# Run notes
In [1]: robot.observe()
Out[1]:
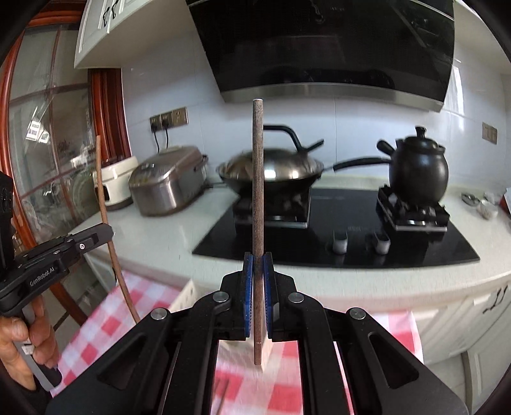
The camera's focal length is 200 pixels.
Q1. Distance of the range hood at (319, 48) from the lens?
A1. 446 millimeters.

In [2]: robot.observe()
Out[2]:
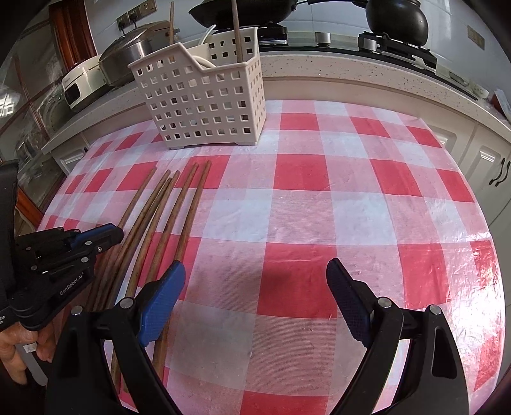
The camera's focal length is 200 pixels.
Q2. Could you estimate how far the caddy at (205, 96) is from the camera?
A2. The caddy at (205, 96) sits about 191 millimeters away.

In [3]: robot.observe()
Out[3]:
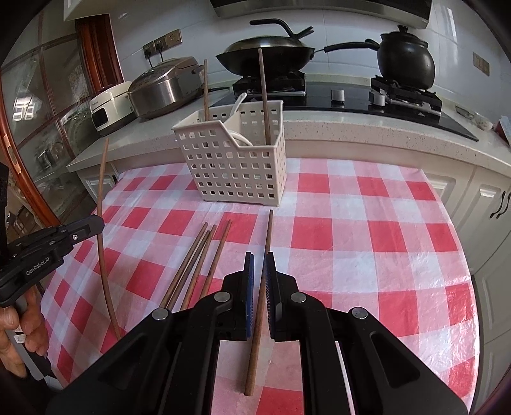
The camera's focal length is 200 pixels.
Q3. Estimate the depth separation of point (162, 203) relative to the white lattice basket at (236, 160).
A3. by 105 millimeters

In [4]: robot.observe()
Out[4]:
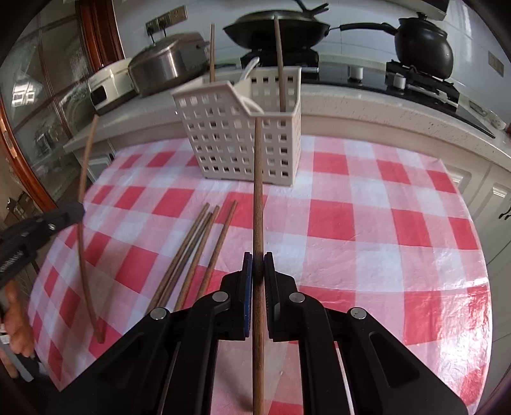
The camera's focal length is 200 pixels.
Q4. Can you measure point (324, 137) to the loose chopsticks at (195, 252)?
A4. I'd say 302 millimeters.

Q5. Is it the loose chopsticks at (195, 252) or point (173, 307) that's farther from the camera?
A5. the loose chopsticks at (195, 252)

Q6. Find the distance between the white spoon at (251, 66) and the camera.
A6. It's 214 millimeters away.

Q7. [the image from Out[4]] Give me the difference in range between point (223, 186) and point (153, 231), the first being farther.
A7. Approximately 40 millimeters.

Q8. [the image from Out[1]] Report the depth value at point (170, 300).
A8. Its depth is about 444 millimeters.

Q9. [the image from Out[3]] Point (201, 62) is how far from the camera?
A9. Point (201, 62) sits about 745 millimeters away.

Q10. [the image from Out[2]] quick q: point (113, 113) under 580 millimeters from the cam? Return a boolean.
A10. True

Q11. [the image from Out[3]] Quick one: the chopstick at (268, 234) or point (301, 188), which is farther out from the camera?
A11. It's point (301, 188).

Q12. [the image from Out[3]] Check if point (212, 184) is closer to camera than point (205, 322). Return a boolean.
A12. False

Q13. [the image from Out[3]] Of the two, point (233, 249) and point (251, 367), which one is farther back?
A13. That would be point (233, 249).

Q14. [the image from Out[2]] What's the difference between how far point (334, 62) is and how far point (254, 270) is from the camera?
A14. Point (334, 62) is farther by 82 millimeters.

